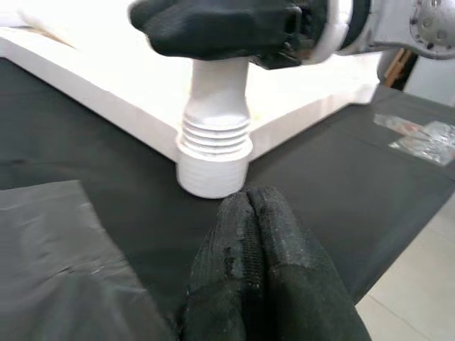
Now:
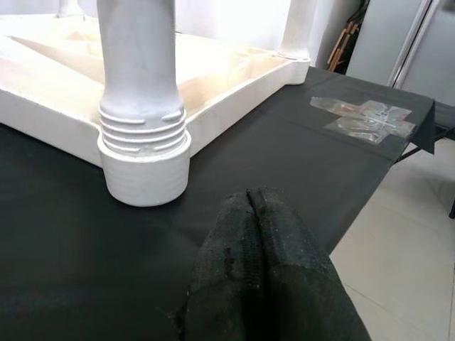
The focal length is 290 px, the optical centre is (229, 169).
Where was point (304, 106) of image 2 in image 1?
[368, 124]
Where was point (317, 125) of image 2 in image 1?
[379, 142]
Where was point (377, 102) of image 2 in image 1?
[442, 123]
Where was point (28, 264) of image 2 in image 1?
[122, 237]
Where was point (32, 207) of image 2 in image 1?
[121, 190]
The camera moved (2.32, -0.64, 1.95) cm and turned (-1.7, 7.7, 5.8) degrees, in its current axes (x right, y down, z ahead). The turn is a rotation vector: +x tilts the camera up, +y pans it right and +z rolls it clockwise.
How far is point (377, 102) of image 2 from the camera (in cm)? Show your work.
In image 1: (442, 123)
Lens distortion: small
With the camera's turn undone = (442, 123) rotated by (1.7, -7.7, -5.8) degrees = (383, 100)
Shift in x = 383 - 377 = 6 px, too small to triangulate
Depth by eye ≈ 48.2 cm
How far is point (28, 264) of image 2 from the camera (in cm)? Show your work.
In image 1: (122, 237)
Lens distortion: small
With the camera's turn undone = (122, 237) rotated by (1.7, -7.7, -5.8) degrees = (84, 245)
Shift in x = 84 - 28 = 56 px
Pixels from centre = 84 - 229 = -145 px
Depth = (focal length × move right - pixels from centre × move ahead) / shift = (290 × 2.32 - (-145) × 1.95) / 56 = (672.8 - (-282.75)) / 56 = 955.55 / 56 = 17.1 cm
